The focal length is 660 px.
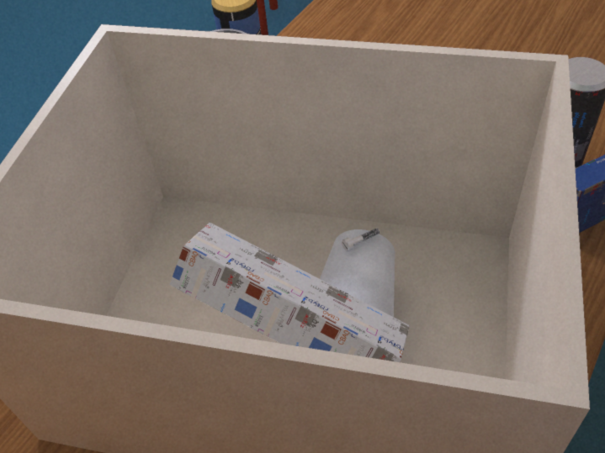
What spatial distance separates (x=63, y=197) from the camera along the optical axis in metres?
0.549

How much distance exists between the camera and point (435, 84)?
55.1 cm

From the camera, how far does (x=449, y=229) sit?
685 millimetres

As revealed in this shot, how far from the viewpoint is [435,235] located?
2.245ft

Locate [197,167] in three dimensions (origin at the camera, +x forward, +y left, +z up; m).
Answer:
(0.698, 0.112, 0.063)

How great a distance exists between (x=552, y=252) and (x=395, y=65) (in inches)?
8.24

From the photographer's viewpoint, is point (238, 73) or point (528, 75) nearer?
point (528, 75)

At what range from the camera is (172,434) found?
19.26 inches

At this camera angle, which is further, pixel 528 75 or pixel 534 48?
pixel 534 48

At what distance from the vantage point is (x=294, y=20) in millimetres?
970

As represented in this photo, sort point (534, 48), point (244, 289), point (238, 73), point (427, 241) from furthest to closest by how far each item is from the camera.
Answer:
1. point (534, 48)
2. point (427, 241)
3. point (238, 73)
4. point (244, 289)

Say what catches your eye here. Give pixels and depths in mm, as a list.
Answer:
- box (283, 298): 475 mm
- bolt (350, 243): 579 mm

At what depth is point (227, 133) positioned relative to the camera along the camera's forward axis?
2.129 feet

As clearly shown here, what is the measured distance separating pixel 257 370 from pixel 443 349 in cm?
27.2

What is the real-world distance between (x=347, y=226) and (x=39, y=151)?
32.2 cm

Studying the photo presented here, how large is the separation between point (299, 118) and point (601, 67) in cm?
29.8

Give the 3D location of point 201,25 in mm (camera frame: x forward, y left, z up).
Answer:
(2168, 334, 664)

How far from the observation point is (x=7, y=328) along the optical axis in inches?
16.02
